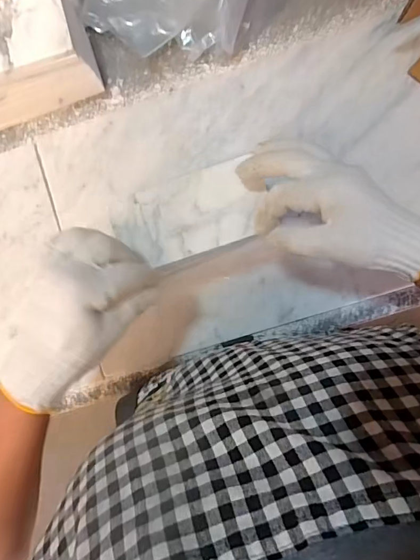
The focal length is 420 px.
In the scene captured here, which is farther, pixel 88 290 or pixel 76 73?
pixel 76 73

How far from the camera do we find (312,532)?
0.544 feet

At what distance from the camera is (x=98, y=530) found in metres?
0.19

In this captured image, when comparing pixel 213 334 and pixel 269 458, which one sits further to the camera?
pixel 213 334

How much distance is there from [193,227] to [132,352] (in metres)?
0.18

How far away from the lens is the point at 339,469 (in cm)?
17.9

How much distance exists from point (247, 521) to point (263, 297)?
1.064ft

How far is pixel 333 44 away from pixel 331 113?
0.08 meters

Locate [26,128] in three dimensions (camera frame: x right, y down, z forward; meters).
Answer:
(-0.231, -0.191, 0.532)

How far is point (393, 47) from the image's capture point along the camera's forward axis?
485 millimetres

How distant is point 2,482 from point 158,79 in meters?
0.46

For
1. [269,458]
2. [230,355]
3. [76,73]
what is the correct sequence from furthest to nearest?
[76,73] > [230,355] > [269,458]

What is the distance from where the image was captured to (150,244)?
39.8 cm

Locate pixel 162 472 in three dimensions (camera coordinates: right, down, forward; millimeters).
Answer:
(-23, 93, 204)

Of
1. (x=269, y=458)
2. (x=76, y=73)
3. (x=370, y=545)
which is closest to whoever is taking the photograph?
(x=370, y=545)

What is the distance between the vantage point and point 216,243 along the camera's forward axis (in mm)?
397

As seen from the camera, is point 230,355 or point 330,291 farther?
point 330,291

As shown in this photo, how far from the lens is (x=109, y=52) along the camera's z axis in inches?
20.85

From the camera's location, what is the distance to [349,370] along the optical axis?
0.723 feet

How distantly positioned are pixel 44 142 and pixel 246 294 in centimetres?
31.5

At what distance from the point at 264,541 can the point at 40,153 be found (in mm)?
496

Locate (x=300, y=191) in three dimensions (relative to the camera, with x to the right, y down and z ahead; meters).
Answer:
(0.071, -0.068, 0.328)

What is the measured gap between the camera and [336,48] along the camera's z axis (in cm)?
49.8
